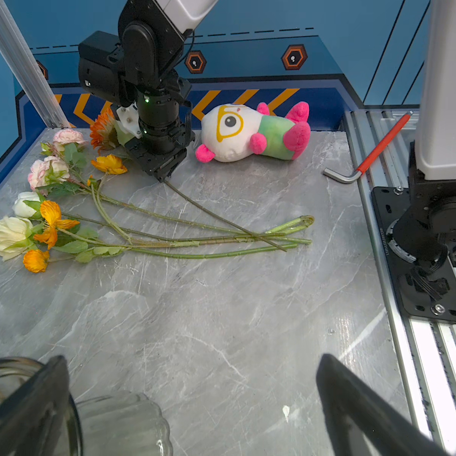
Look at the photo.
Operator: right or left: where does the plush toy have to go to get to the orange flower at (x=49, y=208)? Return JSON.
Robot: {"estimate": "left"}
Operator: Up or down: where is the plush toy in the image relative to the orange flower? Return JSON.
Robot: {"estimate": "up"}
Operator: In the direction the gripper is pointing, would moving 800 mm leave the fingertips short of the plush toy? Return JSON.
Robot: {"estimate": false}
